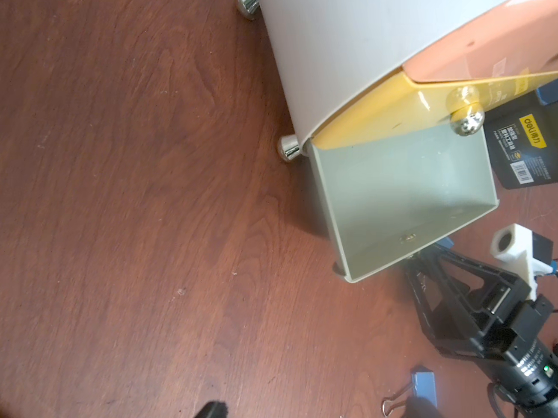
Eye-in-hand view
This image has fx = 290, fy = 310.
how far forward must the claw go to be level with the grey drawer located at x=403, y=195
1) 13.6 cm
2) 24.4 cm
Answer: 2
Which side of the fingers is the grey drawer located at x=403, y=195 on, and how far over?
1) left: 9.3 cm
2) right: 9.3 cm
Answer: 2
